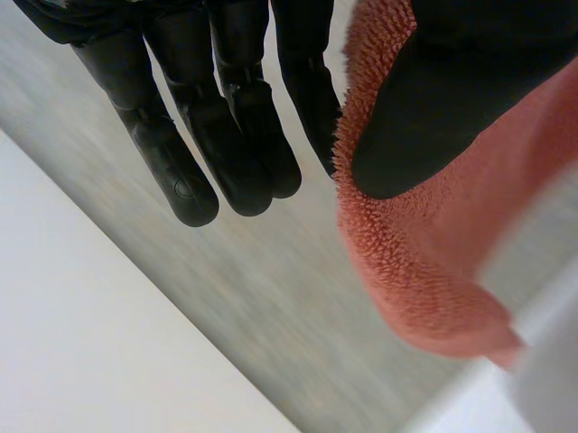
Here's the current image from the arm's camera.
Q1. What is the distance between the camera and pixel (49,177)? (in cm) Just the number.
A1. 66.7

Q2. Estimate how far from the lens pixel (340,369) is. (in cm) Just the number.
A2. 55.4

Q3. Tell me the distance between pixel (23,93) and pixel (41,41). (in cm) Just the number.
A3. 10.5

